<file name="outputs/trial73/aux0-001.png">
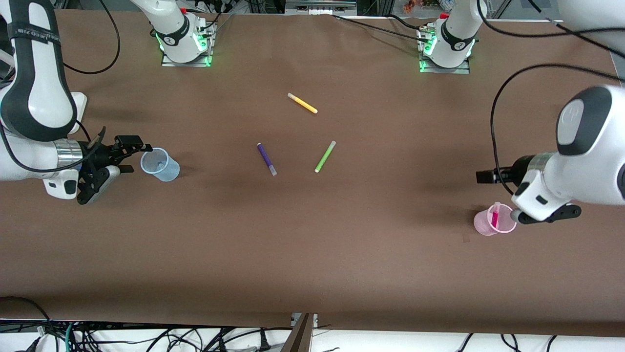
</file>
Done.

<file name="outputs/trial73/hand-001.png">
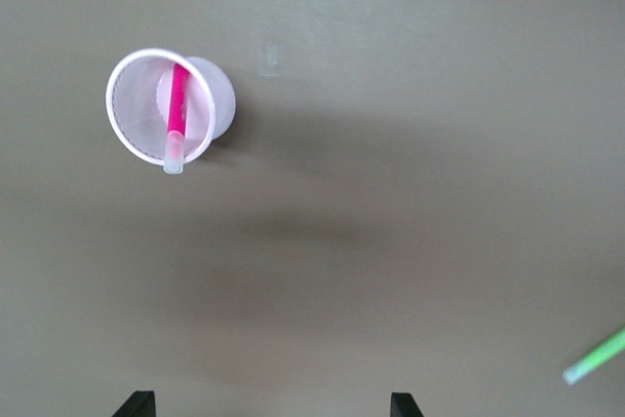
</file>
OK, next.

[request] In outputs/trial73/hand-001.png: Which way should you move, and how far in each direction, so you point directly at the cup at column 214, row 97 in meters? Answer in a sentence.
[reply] Shift 0.064 m left and 0.179 m up.
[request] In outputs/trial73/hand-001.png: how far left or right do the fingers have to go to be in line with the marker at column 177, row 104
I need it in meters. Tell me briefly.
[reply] 0.098 m left or so.
